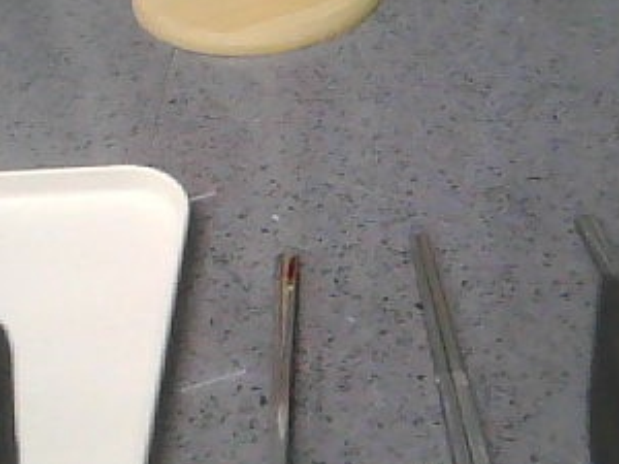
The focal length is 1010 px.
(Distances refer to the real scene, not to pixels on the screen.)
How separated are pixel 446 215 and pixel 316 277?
0.209ft

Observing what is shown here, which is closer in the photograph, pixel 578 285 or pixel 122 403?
pixel 122 403

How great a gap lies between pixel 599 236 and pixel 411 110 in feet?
0.387

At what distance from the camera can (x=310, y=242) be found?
0.428 m

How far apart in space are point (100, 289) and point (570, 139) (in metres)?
0.219

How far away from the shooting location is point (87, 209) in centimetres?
45.0

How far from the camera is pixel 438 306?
0.391 meters

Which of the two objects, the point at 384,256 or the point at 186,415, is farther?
the point at 384,256

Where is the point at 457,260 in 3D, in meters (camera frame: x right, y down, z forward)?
(0.059, 0.011, 0.413)

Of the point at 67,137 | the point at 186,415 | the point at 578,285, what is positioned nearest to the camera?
the point at 186,415

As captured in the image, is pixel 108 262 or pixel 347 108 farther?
pixel 347 108

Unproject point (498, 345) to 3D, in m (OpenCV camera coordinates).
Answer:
(0.069, 0.041, 0.380)

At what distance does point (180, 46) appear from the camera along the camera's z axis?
0.548 metres

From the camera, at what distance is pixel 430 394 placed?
0.367 metres

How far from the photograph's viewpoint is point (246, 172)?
46.5 cm

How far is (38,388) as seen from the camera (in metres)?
0.380

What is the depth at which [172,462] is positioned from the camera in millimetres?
355

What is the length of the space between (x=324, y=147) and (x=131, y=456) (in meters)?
0.179

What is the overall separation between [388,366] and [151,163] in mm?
163

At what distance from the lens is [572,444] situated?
348 mm

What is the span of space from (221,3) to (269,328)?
9.27 inches

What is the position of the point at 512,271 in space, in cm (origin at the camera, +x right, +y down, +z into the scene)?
(8.0, 1.5, 40.6)

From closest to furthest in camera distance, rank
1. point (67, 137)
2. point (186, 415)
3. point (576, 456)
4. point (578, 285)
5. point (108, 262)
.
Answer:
point (576, 456) < point (186, 415) < point (578, 285) < point (108, 262) < point (67, 137)
